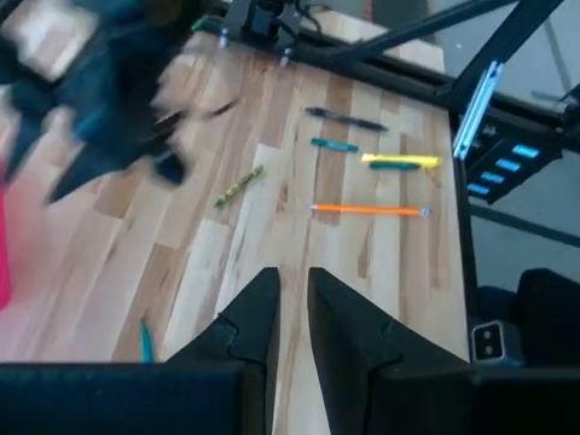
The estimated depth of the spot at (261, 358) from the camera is 6.1 cm.
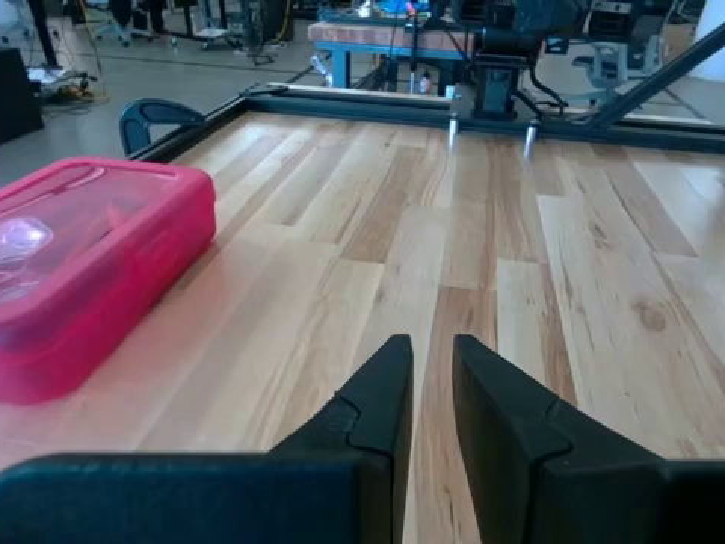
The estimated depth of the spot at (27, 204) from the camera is 34.8 cm.
